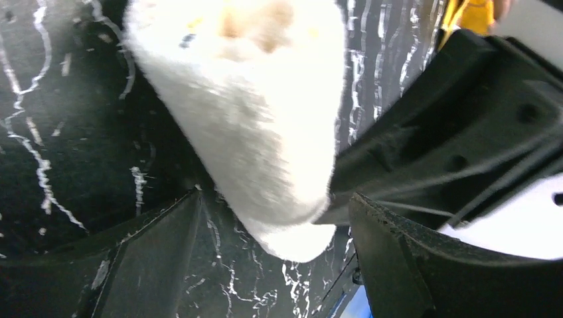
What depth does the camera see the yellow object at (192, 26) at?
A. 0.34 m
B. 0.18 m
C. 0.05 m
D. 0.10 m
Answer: D
